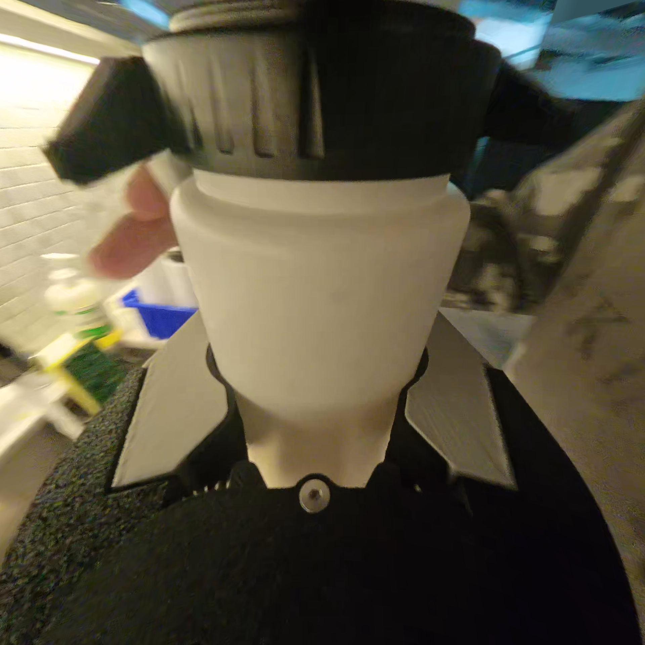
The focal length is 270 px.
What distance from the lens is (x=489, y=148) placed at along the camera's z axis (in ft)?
7.07

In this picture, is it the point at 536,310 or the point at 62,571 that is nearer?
the point at 62,571

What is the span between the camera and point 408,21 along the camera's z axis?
3.6cm

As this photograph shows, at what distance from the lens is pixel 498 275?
0.867 ft

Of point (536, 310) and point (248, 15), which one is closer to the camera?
point (248, 15)

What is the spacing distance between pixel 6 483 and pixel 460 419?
637 millimetres

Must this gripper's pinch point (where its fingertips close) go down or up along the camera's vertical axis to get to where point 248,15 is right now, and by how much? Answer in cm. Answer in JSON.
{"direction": "up", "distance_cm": 2.6}

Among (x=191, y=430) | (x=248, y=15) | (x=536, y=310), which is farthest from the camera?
(x=536, y=310)

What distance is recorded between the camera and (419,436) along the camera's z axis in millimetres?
67

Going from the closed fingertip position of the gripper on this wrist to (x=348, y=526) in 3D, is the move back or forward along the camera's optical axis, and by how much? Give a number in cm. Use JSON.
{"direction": "back", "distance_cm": 10.5}

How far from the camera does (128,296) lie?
0.55 m

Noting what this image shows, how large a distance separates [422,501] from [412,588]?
0.043 feet

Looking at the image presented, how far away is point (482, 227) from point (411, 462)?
26.9 cm

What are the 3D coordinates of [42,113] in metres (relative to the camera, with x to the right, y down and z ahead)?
(-0.532, -0.397, 0.514)

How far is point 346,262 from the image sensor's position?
0.160 feet

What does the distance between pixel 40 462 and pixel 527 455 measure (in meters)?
0.67

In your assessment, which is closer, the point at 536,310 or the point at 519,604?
the point at 519,604

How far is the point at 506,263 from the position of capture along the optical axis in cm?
24.8

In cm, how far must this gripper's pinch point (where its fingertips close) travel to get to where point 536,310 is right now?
21.0

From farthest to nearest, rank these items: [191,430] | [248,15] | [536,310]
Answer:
[536,310] → [191,430] → [248,15]

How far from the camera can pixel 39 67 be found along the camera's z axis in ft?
1.65

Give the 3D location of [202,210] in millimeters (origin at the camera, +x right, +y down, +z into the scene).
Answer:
(-24, -22, 53)

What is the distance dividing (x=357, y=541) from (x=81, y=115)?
85 mm

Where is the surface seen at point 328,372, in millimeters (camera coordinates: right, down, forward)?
(1, 12, 65)

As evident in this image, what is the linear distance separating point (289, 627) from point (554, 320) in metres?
0.20

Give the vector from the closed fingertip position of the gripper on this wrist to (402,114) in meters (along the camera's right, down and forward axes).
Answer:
(0.012, -0.017, -0.112)

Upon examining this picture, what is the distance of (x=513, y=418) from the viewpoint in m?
0.07
